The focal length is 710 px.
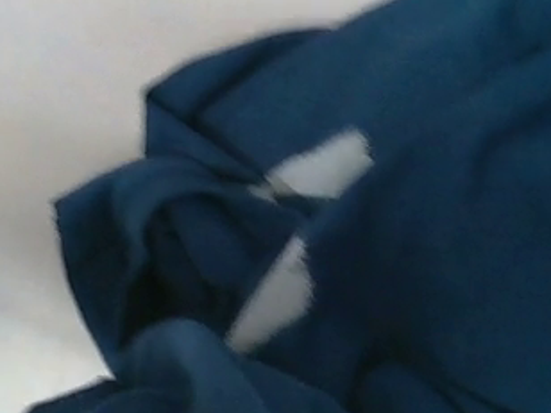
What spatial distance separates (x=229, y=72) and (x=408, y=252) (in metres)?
0.130

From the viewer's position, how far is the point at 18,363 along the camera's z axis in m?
0.393

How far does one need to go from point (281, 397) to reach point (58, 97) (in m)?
0.299

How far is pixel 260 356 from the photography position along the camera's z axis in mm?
289

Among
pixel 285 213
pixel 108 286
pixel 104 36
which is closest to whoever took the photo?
pixel 285 213

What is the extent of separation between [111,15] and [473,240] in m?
0.277

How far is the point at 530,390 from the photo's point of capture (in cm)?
25.0

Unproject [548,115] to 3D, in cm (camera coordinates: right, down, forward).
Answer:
(10.1, -3.3, 26.5)

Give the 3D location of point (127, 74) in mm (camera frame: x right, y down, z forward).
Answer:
(-87, -78, 417)

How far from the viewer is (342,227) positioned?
28.4 cm

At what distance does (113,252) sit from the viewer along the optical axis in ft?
1.139

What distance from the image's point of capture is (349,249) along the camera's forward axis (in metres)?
0.283

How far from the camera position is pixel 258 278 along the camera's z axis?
29.7cm

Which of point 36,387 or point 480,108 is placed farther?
point 36,387

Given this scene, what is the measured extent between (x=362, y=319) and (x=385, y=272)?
0.021m

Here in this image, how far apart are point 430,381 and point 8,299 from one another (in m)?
0.262

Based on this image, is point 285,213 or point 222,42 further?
point 222,42

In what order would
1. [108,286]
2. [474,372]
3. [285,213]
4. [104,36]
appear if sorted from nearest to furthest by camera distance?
[474,372] → [285,213] → [108,286] → [104,36]

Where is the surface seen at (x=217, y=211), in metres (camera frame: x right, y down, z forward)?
(-0.026, 0.003, 0.311)

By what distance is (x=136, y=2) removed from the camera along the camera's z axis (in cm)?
42.9

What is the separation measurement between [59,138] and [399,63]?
0.226m

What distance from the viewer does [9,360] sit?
398mm
